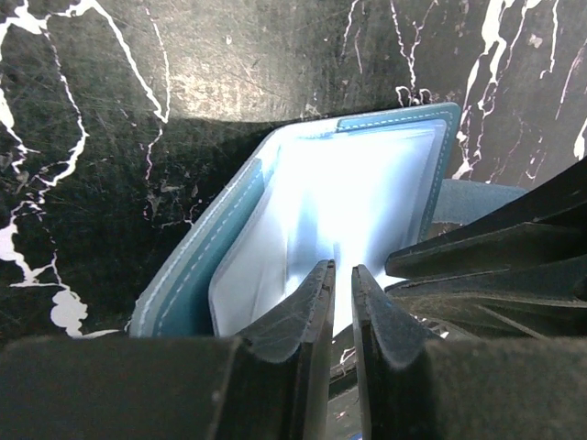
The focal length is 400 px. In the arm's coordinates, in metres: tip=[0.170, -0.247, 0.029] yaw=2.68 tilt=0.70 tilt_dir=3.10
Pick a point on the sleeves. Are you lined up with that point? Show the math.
Sleeves: at (351, 201)
Where the gripper would land if it went straight down: (320, 252)
Error right in the picture ~ 0.015 m
Error up in the picture ~ 0.020 m
Picture right, in the arm's axes = (cos(yaw), sin(yaw)) = (cos(2.68), sin(2.68)) = (-0.895, 0.445)
Picture up, in the arm's axes = (-sin(yaw), cos(yaw)) = (-0.445, -0.895)
Move = error right * picture right + error up * picture up = 0.015 * (-0.895, 0.445) + 0.020 * (-0.445, -0.895) = (-0.022, -0.011) m
New position = tip + move = (0.170, -0.247) + (-0.022, -0.011) = (0.148, -0.258) m
Distance to move = sqrt((-0.022)**2 + (-0.011)**2) = 0.025 m
Lined up (within 0.02 m)? 0.025 >= 0.02, so no
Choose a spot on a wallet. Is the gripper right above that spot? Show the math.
Wallet: at (241, 230)
Where the gripper would land if it went straight down: (320, 252)
Error right in the picture ~ -0.032 m
Error up in the picture ~ 0.029 m
Picture right, in the arm's axes = (cos(yaw), sin(yaw)) = (cos(2.68), sin(2.68)) = (-0.895, 0.445)
Picture up, in the arm's axes = (-sin(yaw), cos(yaw)) = (-0.445, -0.895)
Move = error right * picture right + error up * picture up = -0.032 * (-0.895, 0.445) + 0.029 * (-0.445, -0.895) = (0.016, -0.040) m
New position = tip + move = (0.170, -0.247) + (0.016, -0.040) = (0.186, -0.287) m
Distance to move = sqrt(0.016**2 + (-0.040)**2) = 0.043 m
Lined up (within 0.02 m)? 0.043 >= 0.02, so no
